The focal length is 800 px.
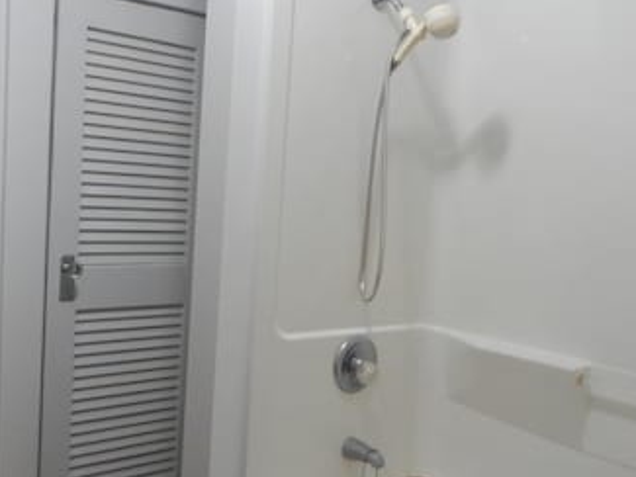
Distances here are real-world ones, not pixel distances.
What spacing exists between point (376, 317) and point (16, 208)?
1117mm

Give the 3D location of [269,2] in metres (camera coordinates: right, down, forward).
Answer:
(-0.12, -0.58, 1.97)

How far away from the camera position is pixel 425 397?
7.96 ft

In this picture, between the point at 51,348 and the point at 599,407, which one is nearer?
the point at 599,407

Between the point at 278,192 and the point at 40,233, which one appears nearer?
the point at 278,192

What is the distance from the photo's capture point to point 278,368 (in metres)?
2.08

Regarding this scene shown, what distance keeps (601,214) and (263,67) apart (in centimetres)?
94

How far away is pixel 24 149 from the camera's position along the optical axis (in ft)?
7.75

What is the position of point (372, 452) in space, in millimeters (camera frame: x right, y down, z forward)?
(154, 605, 2226)

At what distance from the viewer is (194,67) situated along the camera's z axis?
2.74 metres

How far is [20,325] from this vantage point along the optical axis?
95.0 inches

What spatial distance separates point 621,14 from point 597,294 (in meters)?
0.71

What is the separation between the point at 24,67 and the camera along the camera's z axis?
2338 mm

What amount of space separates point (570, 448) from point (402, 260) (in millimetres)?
688

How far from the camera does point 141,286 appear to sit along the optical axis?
2681 mm

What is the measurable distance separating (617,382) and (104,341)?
5.21 ft

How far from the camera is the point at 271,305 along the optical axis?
2.05m

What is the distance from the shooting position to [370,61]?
2.16 meters

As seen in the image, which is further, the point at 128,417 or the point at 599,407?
the point at 128,417

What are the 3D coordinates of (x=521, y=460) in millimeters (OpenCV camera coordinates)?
(565, 617, 2195)

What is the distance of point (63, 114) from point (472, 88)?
1235mm
